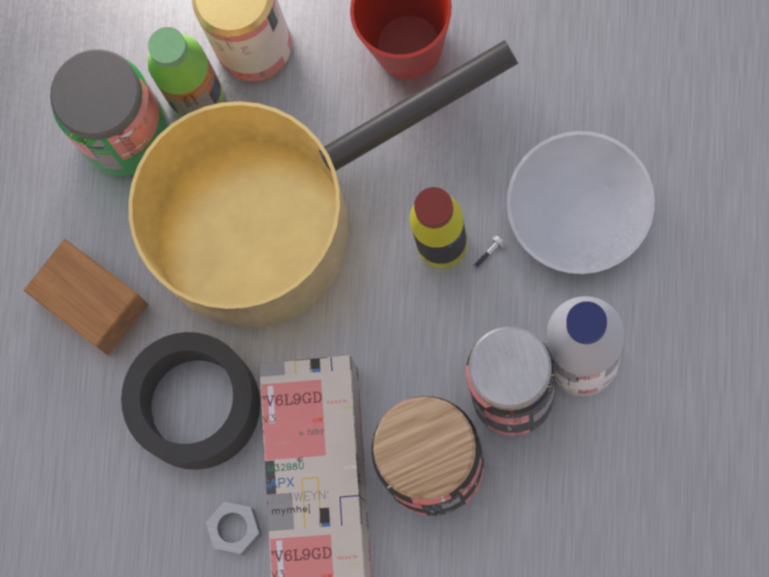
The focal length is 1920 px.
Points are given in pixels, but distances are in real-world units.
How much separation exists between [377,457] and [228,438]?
0.473ft

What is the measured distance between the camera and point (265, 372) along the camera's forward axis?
5.007ft

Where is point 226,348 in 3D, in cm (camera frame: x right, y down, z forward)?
(-12.8, 4.8, 155.0)

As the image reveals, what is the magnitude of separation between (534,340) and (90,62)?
0.425 m

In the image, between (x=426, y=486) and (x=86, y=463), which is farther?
(x=86, y=463)

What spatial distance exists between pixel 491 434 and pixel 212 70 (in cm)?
37.9

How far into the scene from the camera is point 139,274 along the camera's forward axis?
161.9 cm

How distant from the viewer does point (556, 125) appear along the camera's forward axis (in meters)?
1.616

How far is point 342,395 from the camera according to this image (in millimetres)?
1517

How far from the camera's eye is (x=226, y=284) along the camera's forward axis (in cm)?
160.7

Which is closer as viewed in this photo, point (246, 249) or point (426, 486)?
point (426, 486)

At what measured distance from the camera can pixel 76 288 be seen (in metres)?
1.574

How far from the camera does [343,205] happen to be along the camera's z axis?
5.126 ft

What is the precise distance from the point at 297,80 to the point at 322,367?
0.271 meters

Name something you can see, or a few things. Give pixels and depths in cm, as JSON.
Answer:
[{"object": "bottle", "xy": [438, 228], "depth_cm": 149.0}, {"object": "block", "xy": [86, 297], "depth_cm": 157.2}]

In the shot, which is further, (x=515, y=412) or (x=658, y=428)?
(x=658, y=428)

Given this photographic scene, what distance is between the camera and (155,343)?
1.556 meters

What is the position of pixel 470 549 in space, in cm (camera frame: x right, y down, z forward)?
(6.9, 21.0, 154.8)
